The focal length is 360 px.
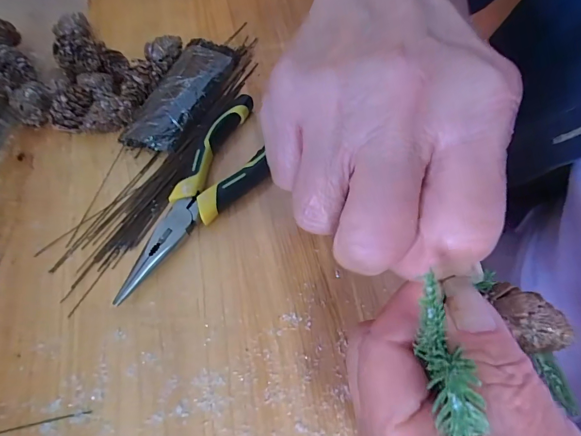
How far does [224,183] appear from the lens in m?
0.23

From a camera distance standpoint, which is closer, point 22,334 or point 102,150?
point 22,334

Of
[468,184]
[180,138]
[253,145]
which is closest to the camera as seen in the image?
[468,184]

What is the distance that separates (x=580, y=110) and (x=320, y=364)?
0.651ft

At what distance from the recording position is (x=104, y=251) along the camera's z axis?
0.23m

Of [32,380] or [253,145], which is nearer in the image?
[32,380]

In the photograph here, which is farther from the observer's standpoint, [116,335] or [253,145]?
[253,145]

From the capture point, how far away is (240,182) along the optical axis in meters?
0.24

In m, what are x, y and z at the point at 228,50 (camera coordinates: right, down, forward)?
(-0.049, -0.133, 0.286)

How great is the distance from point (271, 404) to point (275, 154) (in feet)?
0.45

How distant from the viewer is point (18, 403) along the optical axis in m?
0.19

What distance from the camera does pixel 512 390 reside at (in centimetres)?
9.9

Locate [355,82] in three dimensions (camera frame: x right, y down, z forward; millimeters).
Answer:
(19, -40, 107)

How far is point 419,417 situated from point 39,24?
0.42 meters

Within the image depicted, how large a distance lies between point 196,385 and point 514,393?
0.15m

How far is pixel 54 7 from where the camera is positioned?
31.9 centimetres

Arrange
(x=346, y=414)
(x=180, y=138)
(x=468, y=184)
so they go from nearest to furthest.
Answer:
(x=468, y=184) → (x=346, y=414) → (x=180, y=138)

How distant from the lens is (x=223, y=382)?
197 millimetres

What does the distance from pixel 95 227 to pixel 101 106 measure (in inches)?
3.36

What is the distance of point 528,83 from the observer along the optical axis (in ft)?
0.73

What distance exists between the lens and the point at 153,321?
21.1 cm

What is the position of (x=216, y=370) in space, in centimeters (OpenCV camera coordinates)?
(-4.1, 8.4, 20.0)
